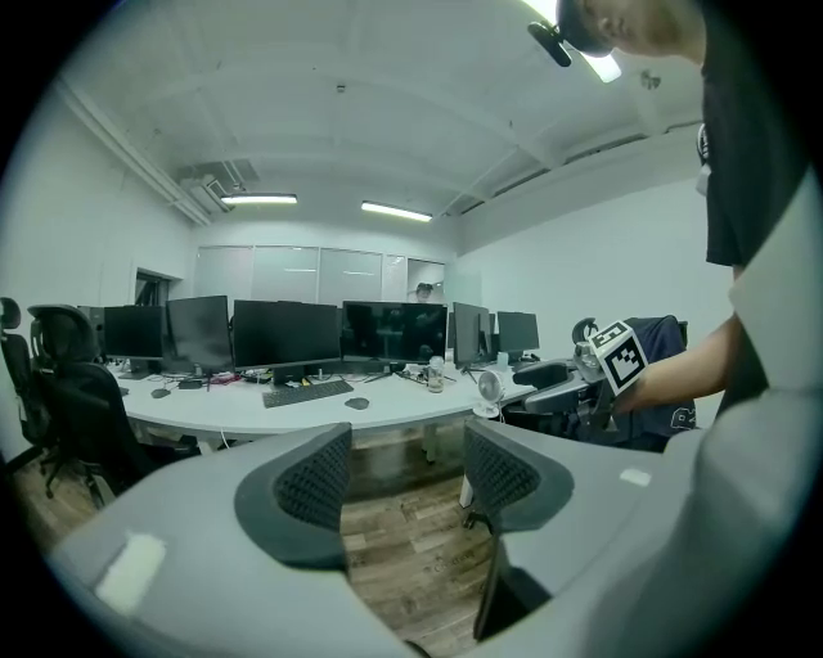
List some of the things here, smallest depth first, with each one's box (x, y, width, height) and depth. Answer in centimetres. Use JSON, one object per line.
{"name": "black keyboard", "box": [262, 380, 92, 29], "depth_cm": 74.4}
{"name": "white desk fan", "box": [473, 370, 32, 49], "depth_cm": 77.3}
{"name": "black computer monitor", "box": [234, 301, 107, 68], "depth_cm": 80.0}
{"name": "clear plastic bottle", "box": [428, 356, 17, 37], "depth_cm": 94.8}
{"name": "black computer monitor", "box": [341, 302, 107, 62], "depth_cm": 112.5}
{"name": "black computer monitor", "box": [454, 302, 37, 64], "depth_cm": 119.2}
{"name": "black computer monitor", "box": [498, 312, 42, 41], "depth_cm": 149.9}

